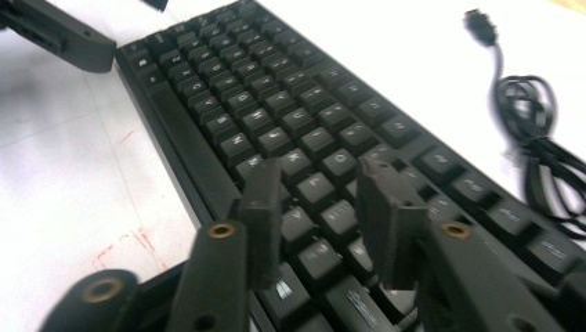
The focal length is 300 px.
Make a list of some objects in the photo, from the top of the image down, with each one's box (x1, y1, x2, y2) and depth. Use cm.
1. black keyboard: [116, 1, 586, 331], 19.0 cm
2. black USB cable: [464, 10, 586, 239], 15.7 cm

